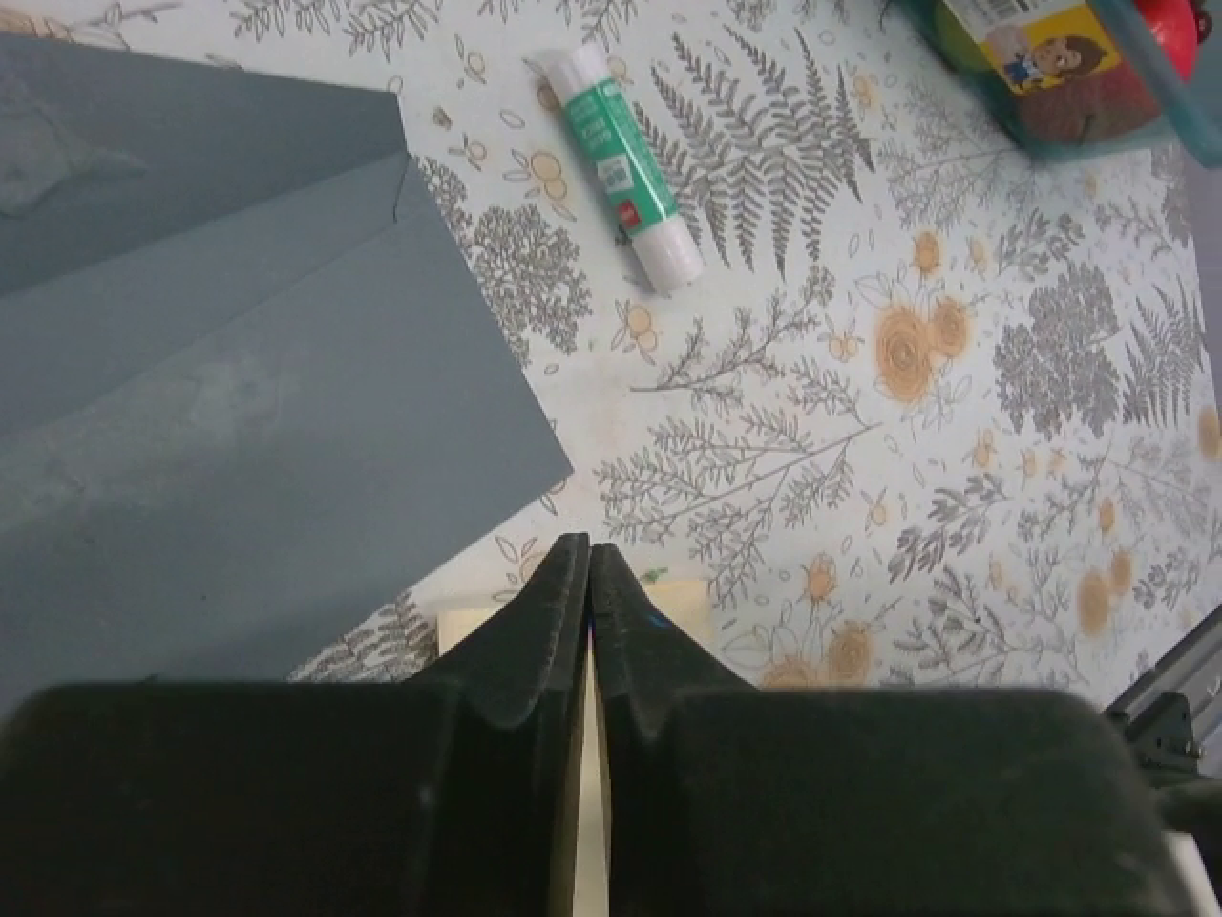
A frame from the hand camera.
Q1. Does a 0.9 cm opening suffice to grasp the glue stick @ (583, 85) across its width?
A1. No

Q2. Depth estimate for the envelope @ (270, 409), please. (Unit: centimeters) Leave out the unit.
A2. 19.8

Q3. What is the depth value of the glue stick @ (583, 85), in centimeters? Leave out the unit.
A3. 23.7

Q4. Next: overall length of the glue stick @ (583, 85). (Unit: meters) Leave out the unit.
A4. 0.081

